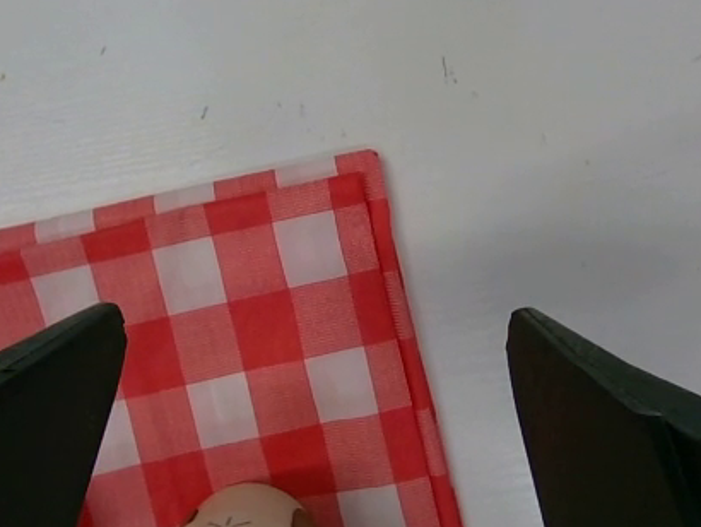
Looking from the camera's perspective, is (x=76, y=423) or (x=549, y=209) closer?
(x=76, y=423)

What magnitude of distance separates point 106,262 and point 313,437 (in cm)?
12.4

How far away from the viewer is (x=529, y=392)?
133mm

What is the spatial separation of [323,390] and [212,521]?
75mm

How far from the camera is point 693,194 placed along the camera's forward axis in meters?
0.314

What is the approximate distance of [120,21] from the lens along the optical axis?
313 millimetres

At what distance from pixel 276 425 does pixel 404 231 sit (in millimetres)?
107

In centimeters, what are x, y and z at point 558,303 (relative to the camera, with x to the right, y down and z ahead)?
(9.6, 1.8, 31.5)

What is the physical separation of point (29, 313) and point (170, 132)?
0.105 meters

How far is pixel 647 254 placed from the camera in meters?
0.314

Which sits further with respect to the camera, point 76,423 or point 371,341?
point 371,341

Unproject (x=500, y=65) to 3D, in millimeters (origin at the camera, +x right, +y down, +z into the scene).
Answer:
(70, -93, 313)

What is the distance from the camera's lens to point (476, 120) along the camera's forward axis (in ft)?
1.029

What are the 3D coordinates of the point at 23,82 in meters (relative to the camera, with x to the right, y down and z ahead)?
(-0.157, -0.087, 0.314)

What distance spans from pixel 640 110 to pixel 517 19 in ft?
0.235

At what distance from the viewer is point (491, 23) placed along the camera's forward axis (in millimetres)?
313

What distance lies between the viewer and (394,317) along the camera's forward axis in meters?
0.307

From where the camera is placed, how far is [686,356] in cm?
31.5

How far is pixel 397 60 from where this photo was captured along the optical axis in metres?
0.313

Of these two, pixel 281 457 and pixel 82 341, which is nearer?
pixel 82 341
